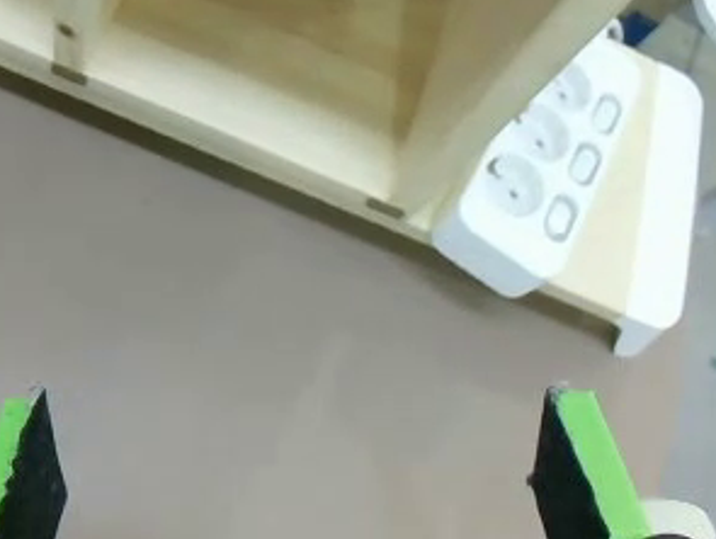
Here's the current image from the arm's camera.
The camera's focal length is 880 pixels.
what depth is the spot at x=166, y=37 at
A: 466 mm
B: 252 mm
A
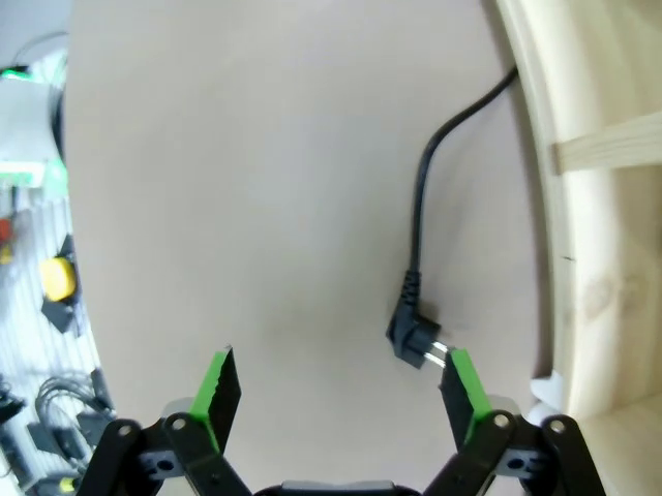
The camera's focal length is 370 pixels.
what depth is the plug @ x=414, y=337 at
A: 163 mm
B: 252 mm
B
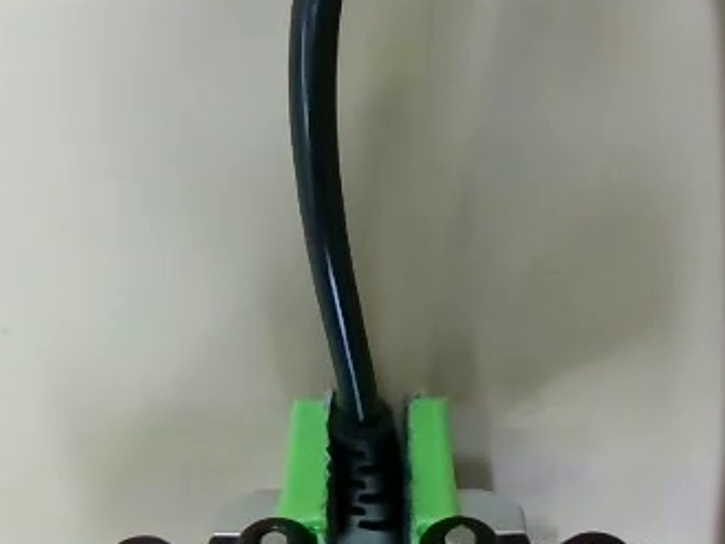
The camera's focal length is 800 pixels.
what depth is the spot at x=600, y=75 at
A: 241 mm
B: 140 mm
B
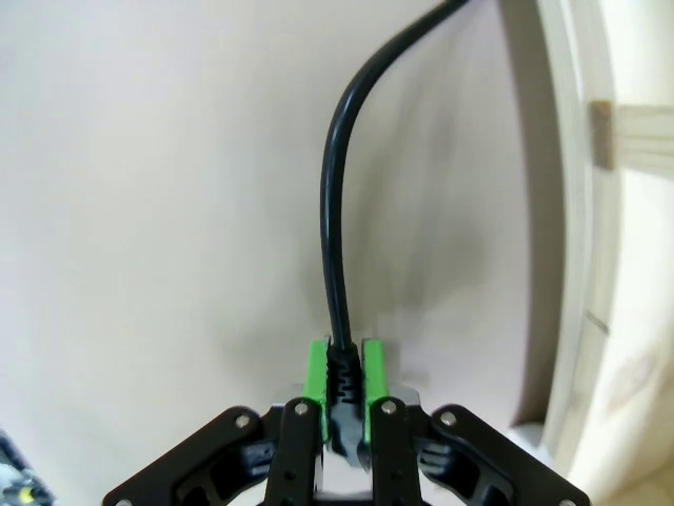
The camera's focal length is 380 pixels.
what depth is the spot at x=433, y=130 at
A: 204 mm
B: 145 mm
B
